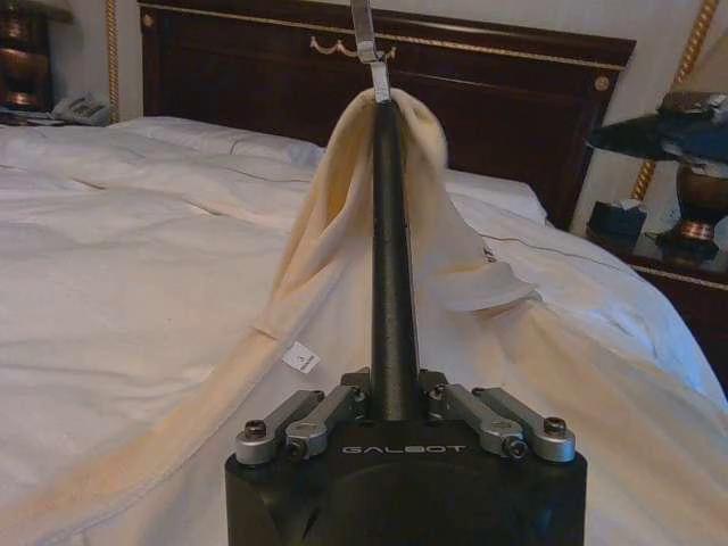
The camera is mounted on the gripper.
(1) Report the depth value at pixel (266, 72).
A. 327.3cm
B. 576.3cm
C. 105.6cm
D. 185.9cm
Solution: D
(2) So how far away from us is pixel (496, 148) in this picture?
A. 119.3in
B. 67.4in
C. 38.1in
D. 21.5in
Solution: B
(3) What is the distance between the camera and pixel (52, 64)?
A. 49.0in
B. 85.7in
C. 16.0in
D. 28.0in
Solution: B
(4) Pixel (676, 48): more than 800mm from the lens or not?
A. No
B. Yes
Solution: B
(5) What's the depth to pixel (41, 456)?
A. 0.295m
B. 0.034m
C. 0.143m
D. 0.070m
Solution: A
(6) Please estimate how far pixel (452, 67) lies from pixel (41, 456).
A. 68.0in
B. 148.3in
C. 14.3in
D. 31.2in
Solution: A
